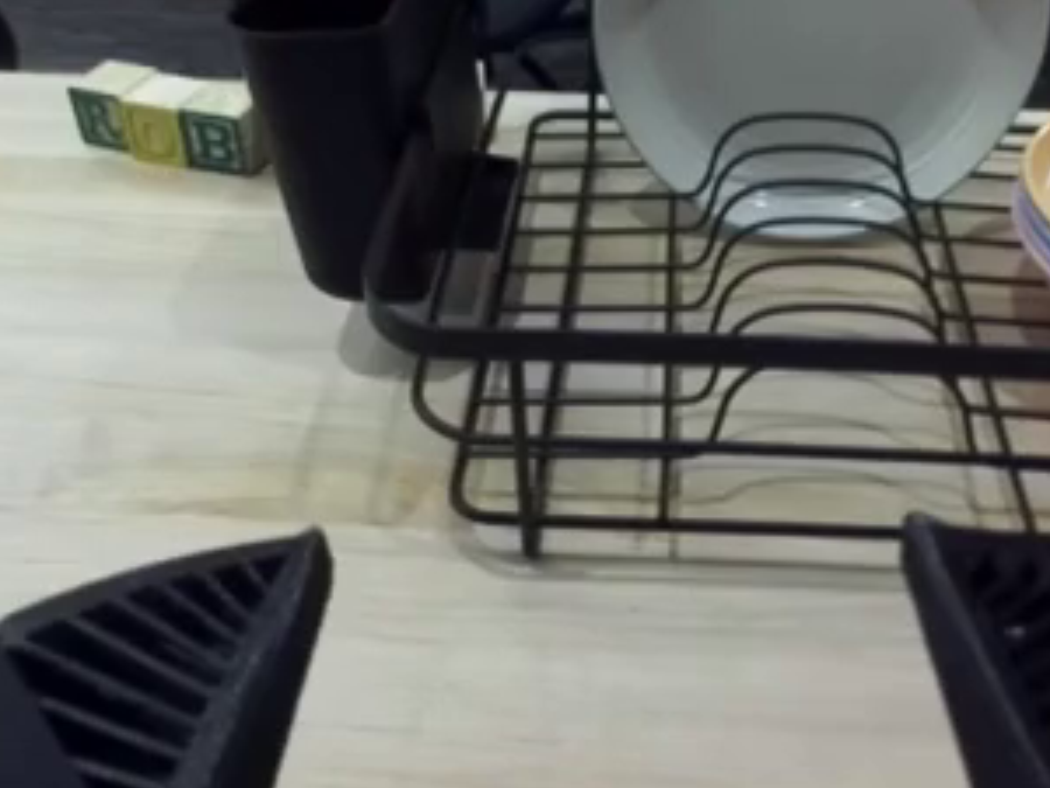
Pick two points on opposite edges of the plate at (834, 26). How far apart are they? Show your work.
Actual size: about 17.7 cm
Opposite edges: (596, 26), (1048, 26)
Size in pixels = 1048 - 596 = 452 px
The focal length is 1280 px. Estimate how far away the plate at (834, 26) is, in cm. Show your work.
Depth = focal length * actual size / size in pixels = 1280 * 17.7 / 452 = 50.1 cm
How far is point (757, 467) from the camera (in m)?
0.43
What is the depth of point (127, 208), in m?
0.56
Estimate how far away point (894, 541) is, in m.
0.41
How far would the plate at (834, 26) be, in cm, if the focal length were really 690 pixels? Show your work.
Depth = focal length * actual size / size in pixels = 690 * 17.7 / 452 = 27.0 cm
